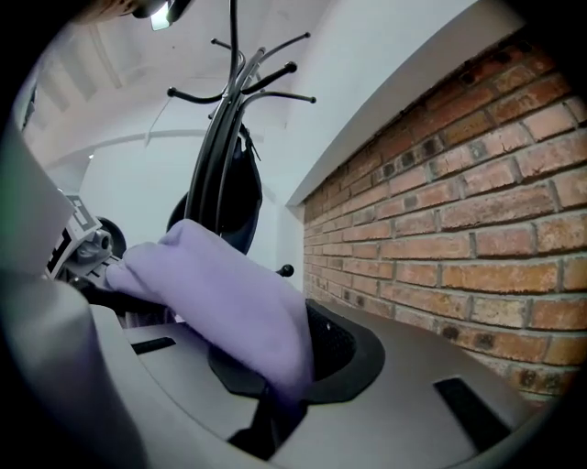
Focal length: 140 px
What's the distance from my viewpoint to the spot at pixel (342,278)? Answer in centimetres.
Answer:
52.5
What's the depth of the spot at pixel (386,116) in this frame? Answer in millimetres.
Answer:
260
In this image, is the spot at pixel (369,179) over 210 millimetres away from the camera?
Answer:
Yes
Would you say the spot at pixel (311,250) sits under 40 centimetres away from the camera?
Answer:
No
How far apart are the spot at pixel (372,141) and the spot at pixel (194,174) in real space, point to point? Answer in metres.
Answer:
0.510
